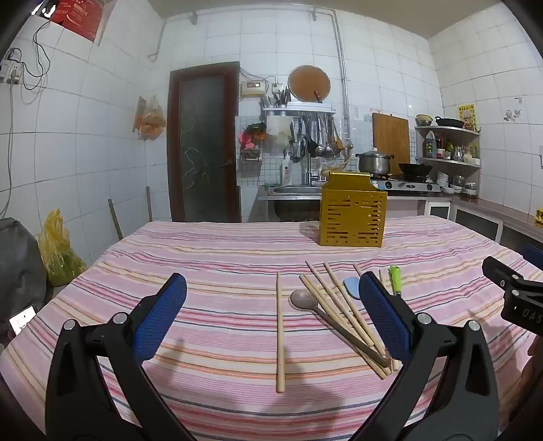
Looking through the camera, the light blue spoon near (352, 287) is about 28.6 cm away.
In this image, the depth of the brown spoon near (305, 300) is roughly 25.9 cm.
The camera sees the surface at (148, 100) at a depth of 149.6 cm.
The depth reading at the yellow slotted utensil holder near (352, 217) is 44.3 cm.
